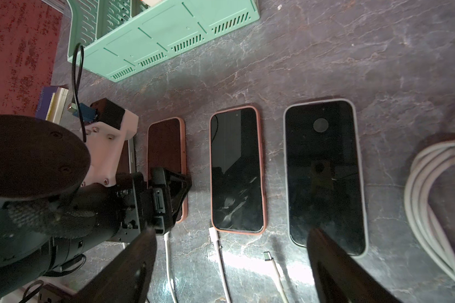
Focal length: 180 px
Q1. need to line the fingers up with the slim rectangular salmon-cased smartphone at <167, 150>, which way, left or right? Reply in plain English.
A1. Left, as far as I can tell.

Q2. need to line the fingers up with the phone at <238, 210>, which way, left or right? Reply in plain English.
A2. Right, as far as I can tell.

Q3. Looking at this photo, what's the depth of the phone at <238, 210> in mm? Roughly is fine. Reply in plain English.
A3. 235 mm or so.

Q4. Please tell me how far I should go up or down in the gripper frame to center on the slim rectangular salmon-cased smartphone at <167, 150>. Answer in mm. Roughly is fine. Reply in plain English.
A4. The gripper should go 66 mm down.

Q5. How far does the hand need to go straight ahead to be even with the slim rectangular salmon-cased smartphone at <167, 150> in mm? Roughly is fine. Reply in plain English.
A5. I'd say 196 mm.

